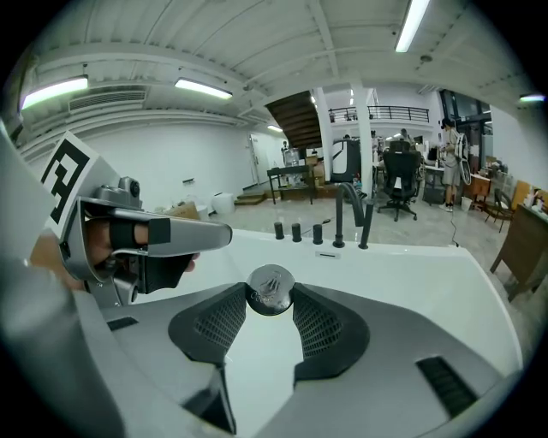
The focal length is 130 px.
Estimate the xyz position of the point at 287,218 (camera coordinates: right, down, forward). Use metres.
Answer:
(0.269, 0.005, 2.258)

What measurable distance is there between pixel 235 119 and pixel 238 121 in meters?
0.18

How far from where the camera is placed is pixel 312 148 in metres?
3.33

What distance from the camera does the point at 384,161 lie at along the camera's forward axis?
1451mm

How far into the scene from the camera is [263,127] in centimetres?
462.9

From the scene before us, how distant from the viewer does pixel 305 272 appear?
60.8 cm

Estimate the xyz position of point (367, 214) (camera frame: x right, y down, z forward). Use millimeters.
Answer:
(357, -15, 416)

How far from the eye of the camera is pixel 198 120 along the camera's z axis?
2405 mm

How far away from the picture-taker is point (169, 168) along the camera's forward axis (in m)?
2.21

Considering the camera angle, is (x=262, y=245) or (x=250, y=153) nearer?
(x=262, y=245)

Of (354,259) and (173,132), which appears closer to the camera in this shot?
(354,259)

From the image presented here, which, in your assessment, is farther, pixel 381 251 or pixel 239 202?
pixel 239 202

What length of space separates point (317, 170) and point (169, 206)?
3.29 m

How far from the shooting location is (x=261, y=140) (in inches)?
184.23

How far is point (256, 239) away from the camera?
0.70 metres

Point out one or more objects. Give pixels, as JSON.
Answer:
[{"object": "stopper", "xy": [271, 291]}]

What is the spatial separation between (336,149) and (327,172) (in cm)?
63.2

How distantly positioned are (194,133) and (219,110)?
0.97 m
